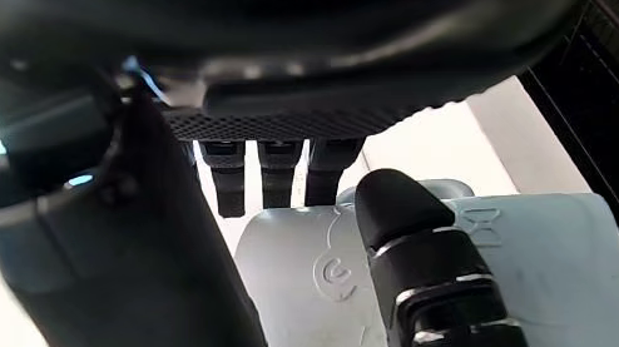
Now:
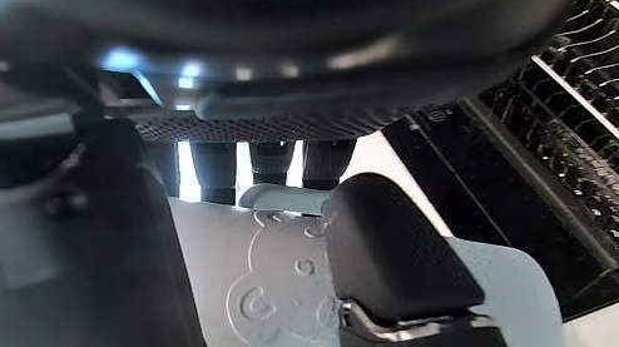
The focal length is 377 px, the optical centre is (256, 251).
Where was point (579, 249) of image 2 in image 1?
out of view
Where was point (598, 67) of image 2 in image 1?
out of view
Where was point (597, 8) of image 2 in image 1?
out of view
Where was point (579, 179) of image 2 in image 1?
out of view
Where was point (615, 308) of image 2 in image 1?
out of view
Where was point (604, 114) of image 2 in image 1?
out of view
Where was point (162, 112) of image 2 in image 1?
on the gripper
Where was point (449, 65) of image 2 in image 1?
on the gripper
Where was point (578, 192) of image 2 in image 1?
out of view
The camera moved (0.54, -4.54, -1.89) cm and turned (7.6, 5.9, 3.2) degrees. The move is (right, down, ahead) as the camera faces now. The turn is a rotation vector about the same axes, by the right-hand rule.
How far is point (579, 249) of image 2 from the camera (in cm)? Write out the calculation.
Same point in image 1: out of view, so can't triangulate
Depth by eye ~ 31.7 cm
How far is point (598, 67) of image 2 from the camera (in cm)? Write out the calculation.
Same point in image 1: out of view, so can't triangulate
Depth by eye ~ 40.1 cm
